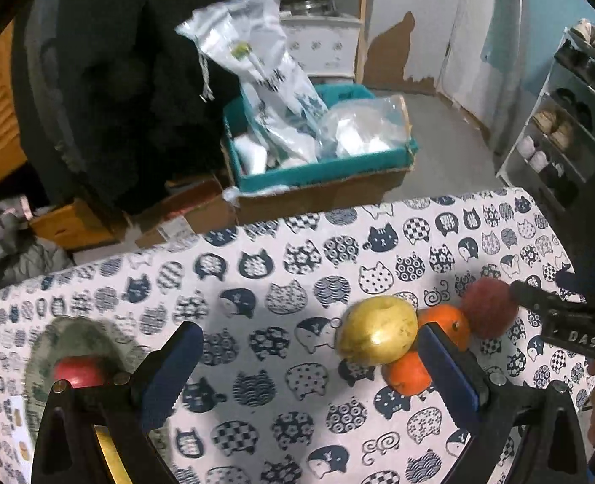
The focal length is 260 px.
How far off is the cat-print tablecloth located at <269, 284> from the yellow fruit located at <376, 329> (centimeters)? about 12.1 centimetres
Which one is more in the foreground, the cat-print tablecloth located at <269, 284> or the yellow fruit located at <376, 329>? the yellow fruit
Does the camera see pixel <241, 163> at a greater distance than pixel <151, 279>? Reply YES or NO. YES
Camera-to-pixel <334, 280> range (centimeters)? about 27.6 centimetres
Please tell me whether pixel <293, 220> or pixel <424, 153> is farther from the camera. pixel <424, 153>
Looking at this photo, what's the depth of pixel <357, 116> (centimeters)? about 42.7 centimetres
